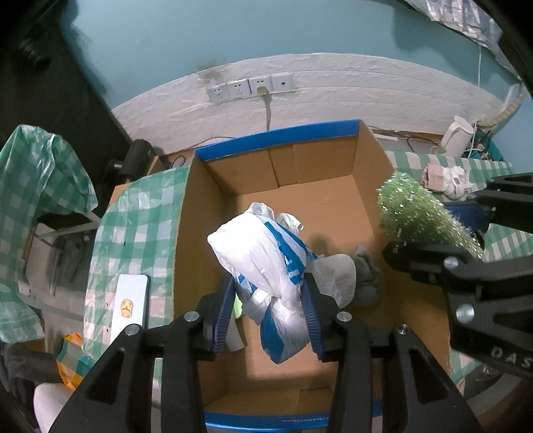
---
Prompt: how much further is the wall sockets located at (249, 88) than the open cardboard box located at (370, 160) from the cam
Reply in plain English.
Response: My estimate is 445 mm.

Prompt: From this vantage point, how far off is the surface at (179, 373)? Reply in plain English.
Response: I'd estimate 46 mm.

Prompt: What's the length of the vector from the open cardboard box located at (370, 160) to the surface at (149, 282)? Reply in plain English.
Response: I'd say 383 mm.

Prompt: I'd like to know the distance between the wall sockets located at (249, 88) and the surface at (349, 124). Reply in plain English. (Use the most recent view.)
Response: Approximately 625 mm.

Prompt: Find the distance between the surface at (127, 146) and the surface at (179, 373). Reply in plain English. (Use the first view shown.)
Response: Approximately 1120 mm.

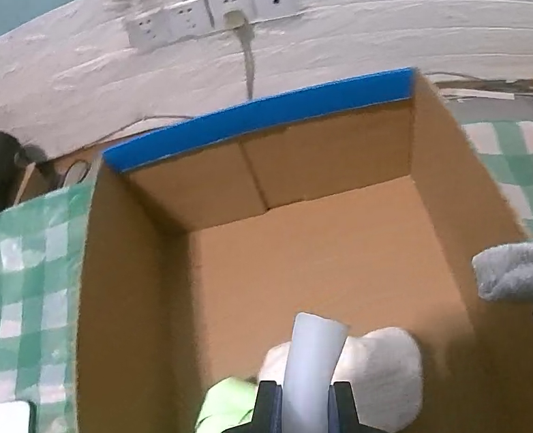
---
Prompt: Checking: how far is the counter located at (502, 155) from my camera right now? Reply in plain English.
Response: About 327 mm.

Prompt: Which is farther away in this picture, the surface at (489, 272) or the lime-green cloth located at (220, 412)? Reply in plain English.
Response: The farther one is the lime-green cloth located at (220, 412).

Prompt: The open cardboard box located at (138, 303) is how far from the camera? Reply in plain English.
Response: 274 mm from the camera.

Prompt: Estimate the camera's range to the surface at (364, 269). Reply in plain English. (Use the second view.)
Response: Maybe 303 mm.

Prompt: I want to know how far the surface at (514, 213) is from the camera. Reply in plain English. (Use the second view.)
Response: Around 175 mm.

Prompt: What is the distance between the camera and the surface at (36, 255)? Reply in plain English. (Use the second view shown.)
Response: Around 382 mm.

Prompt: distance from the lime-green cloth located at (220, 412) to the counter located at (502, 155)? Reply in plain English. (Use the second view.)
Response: Somewhere around 310 mm.

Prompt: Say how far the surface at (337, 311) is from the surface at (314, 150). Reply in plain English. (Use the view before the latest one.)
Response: Around 231 mm.

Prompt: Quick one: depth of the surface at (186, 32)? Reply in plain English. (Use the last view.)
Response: It's about 792 mm away.

